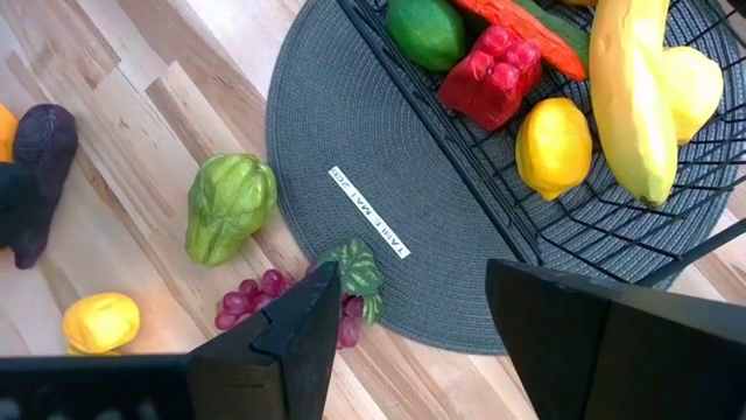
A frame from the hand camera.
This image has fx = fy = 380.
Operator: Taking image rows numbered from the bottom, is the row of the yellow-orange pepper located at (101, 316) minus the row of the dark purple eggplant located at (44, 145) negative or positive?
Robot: Negative
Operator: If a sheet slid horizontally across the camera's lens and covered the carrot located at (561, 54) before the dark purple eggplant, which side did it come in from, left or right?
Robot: Right
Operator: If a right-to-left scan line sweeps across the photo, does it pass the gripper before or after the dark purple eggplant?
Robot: Before
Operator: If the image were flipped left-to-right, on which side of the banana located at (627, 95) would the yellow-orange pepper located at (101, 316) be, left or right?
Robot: Right
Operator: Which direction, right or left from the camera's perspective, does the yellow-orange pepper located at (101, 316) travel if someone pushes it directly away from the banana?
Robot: Left
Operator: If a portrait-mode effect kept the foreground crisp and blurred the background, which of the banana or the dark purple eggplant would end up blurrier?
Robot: The dark purple eggplant
